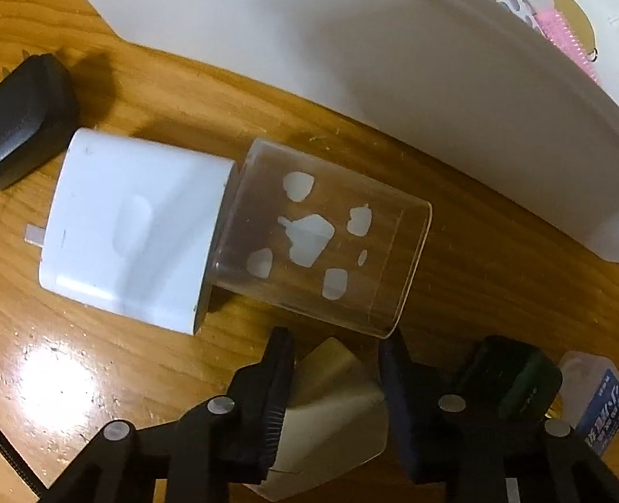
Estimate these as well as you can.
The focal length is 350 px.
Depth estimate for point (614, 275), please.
Approx. 0.168 meters.
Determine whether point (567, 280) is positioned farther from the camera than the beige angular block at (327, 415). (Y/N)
Y.
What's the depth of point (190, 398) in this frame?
Approx. 0.127 meters.
